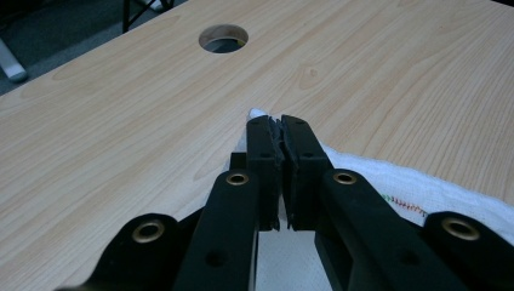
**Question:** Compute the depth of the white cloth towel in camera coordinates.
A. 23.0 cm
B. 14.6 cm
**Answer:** B

